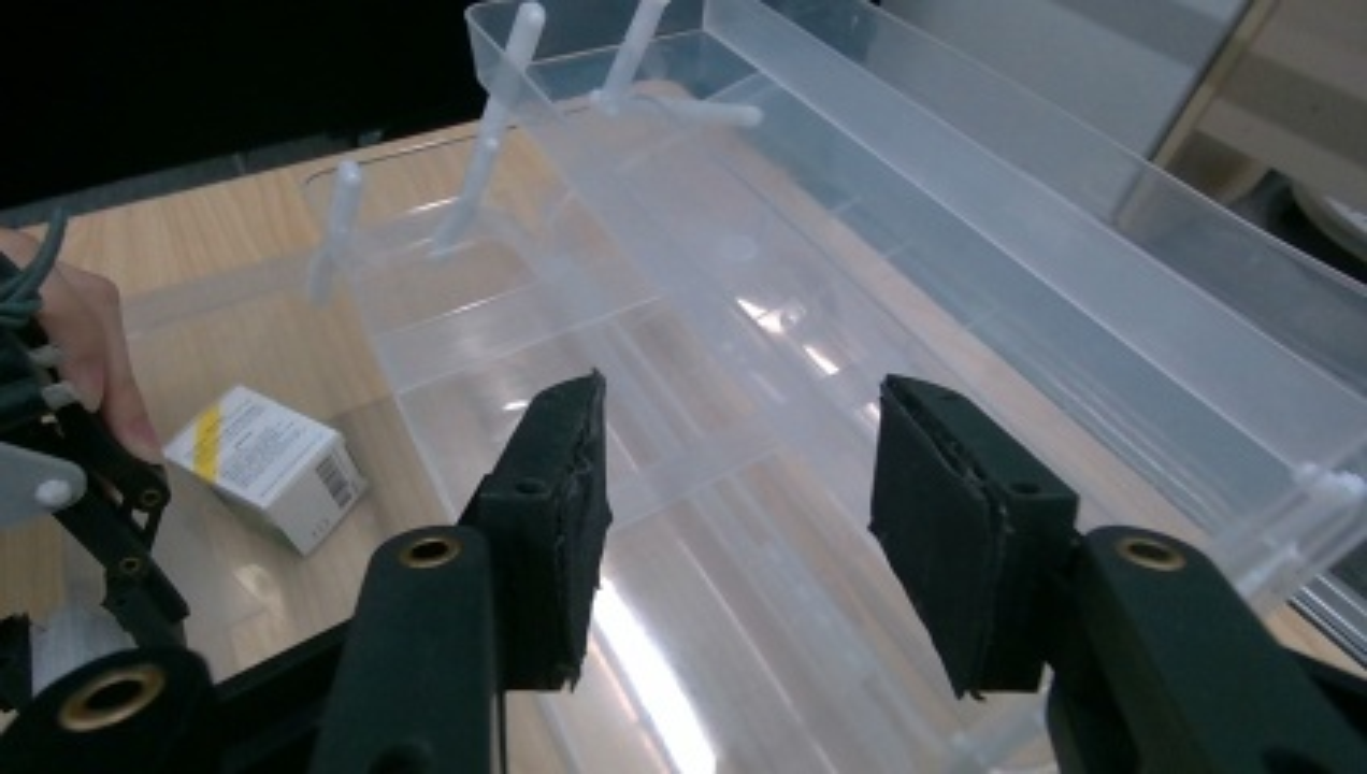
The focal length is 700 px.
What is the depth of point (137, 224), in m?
0.465
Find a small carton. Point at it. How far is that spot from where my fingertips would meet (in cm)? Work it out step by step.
Where the fingertips would meet: pixel (737, 427), depth ≈ 11.2 cm
Small carton: pixel (275, 466), depth ≈ 29.5 cm
Forward = object depth − fingertip depth = 29.5 − 11.2 = 18.3 cm
Right of the fingertips ≈ -18.1 cm
Down from the fingertips ≈ 2.7 cm
Total distance = √(forward² + right² + down²) = √(18.3² + (-18.1)² + 2.7²) = 25.9 cm
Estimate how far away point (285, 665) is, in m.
0.061
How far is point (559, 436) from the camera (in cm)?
8.3
